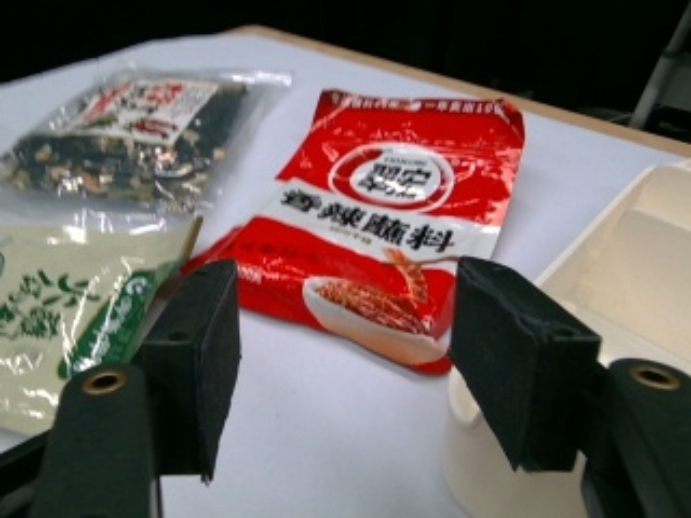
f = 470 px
the cream divided tray @ (681, 281) camera depth:
21.3 cm
distance from the red packet @ (389, 203) to the cream divided tray @ (681, 281):
15.9 cm
pixel (124, 134) vs pixel (577, 329) nearer:
pixel (577, 329)
closest between the red packet @ (389, 203) and pixel (497, 428):
pixel (497, 428)
more distant of pixel (443, 193) / pixel (404, 428):
pixel (443, 193)
